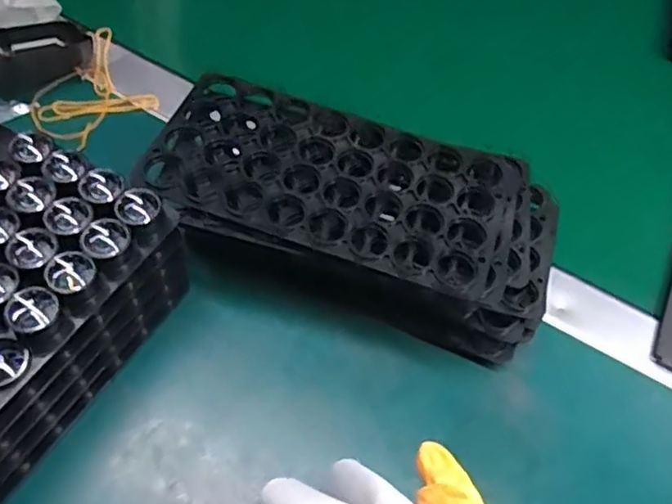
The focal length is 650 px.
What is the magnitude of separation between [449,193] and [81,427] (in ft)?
0.777

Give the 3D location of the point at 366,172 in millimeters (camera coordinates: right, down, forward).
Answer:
(17, -45, 366)

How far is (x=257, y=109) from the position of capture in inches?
15.35

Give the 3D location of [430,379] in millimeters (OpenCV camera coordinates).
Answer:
(55, 74, 377)

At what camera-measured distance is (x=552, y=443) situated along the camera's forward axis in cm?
35.7

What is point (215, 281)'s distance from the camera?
397 mm

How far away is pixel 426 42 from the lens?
0.806m

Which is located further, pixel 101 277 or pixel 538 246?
pixel 538 246

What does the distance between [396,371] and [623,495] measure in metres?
0.136

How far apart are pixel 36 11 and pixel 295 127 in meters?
0.268

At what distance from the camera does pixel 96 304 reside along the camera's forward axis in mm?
306

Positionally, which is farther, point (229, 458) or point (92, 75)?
point (92, 75)

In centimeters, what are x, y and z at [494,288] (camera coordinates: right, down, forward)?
(8.3, 1.9, 33.6)

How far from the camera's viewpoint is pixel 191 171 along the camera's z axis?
0.357 metres

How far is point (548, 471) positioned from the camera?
1.146 feet

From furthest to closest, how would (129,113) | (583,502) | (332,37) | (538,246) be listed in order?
(332,37) → (129,113) → (538,246) → (583,502)

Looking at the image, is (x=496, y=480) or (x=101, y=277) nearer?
(x=101, y=277)

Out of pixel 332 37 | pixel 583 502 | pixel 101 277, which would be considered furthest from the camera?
pixel 332 37

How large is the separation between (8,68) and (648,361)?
1.567ft

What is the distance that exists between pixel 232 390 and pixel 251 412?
0.017m

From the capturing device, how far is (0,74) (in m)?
0.466

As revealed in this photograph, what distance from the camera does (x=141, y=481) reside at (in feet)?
1.089

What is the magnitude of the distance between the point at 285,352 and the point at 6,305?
15.3 cm
